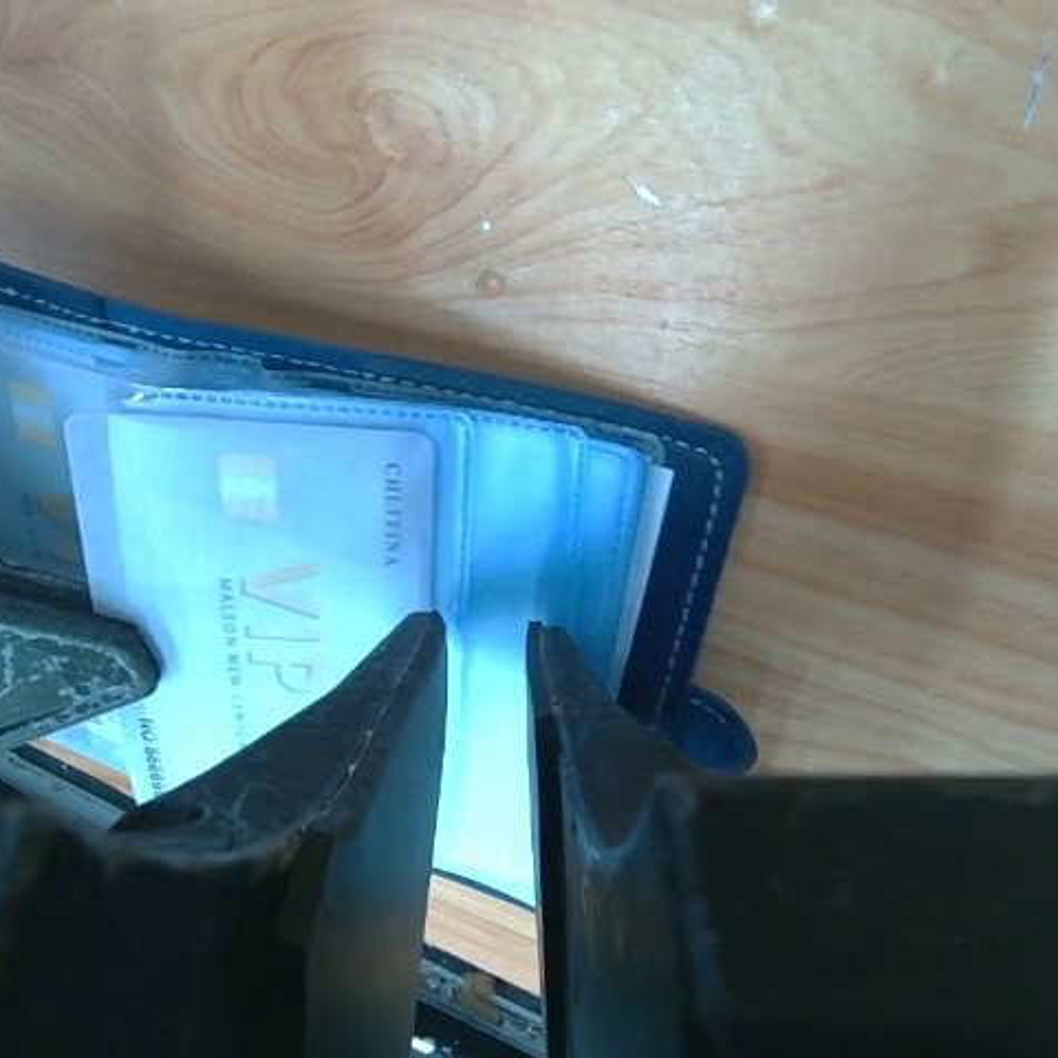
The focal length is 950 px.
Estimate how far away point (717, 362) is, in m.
0.129
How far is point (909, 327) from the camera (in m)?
0.116
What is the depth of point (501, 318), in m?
0.141
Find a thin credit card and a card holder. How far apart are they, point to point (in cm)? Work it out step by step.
Thin credit card: pixel (267, 556), depth ≈ 14.8 cm
Card holder: pixel (170, 351), depth ≈ 14.5 cm
Difference in the image plane ≈ 3.5 cm
Depth difference = 14.8 - 14.5 = 0.3 cm
Total distance = √(difference in the image plane² + depth difference²) = √(3.5² + 0.3²) = 3.5 cm
